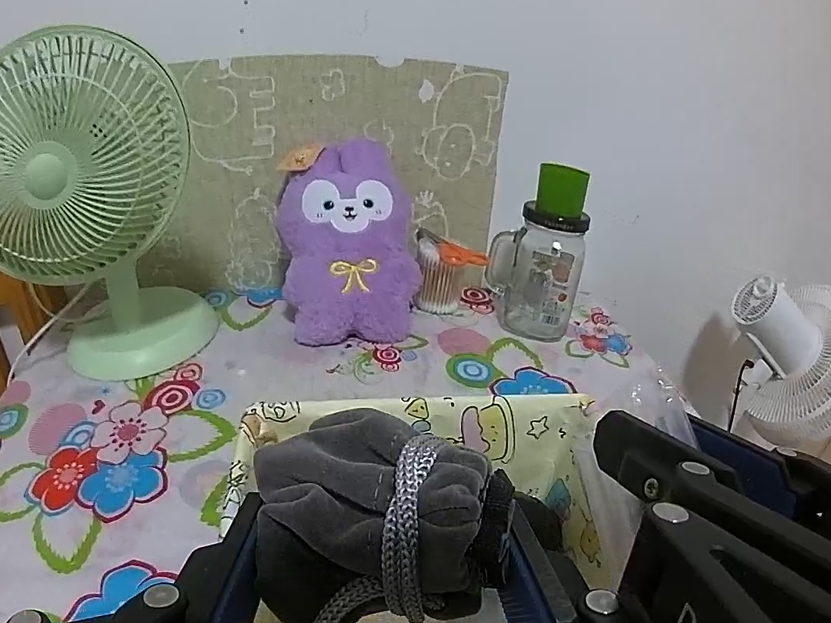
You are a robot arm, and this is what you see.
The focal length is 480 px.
Is the green lid nearer the camera than the green desk fan, or is it the reverse? -> Looks like the green desk fan.
Camera distance of the purple plush? -> Roughly 452 mm.
How far from the camera would you say the yellow cartoon-print box at column 527, row 435 is? -> Roughly 266 mm from the viewpoint.
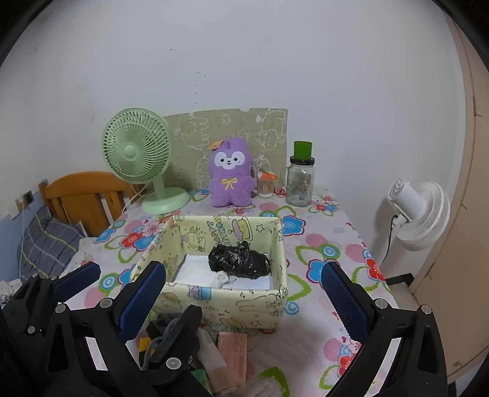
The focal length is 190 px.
Is the yellow cartoon-print box nearer the camera than the green desk fan, or is it the reverse? -> Looks like the yellow cartoon-print box.
Camera distance of the purple plush toy? -> Roughly 535 mm.
How far from the camera would you say the black plastic bag is? -> Roughly 294 mm from the viewpoint.
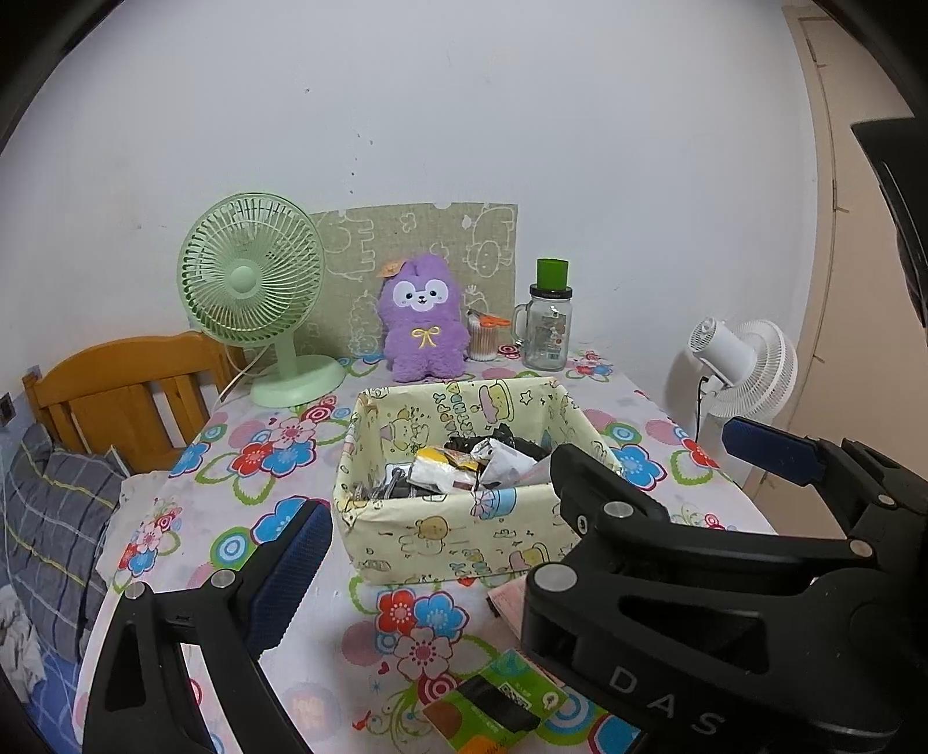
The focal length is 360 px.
Is the green desk fan nearer the camera than the purple plush toy, or is it the reverse? -> Looks like the green desk fan.
